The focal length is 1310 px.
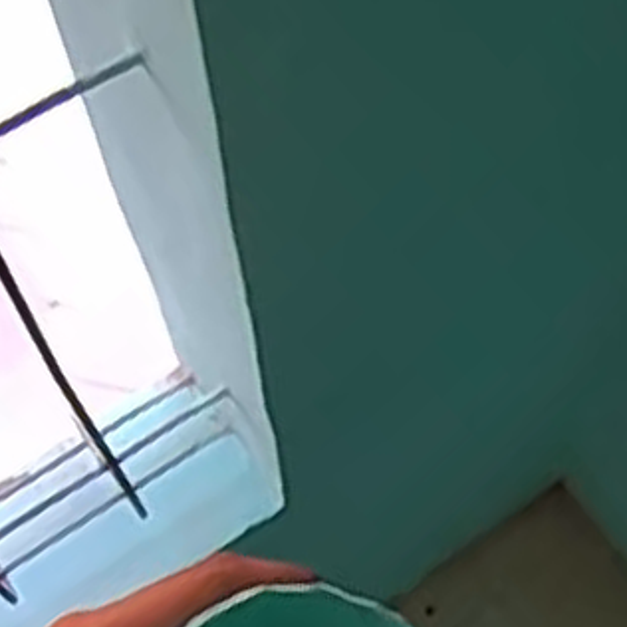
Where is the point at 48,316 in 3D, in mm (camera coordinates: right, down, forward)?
(-373, 5, 1862)

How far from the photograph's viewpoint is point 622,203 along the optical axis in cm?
88.7

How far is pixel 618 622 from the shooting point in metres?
1.448

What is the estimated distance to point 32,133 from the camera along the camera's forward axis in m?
1.868

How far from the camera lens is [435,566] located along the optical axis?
60.07 inches

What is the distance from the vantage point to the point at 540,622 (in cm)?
145.6

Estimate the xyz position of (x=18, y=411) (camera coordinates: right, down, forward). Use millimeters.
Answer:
(-409, 137, 1835)

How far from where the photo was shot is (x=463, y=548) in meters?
1.526

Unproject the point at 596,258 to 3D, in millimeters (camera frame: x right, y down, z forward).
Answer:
(206, -40, 945)

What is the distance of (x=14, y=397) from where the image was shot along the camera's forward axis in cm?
182.2

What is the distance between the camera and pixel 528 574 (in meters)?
1.481

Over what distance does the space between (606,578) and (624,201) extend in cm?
68.4

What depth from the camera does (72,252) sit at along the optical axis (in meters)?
1.888
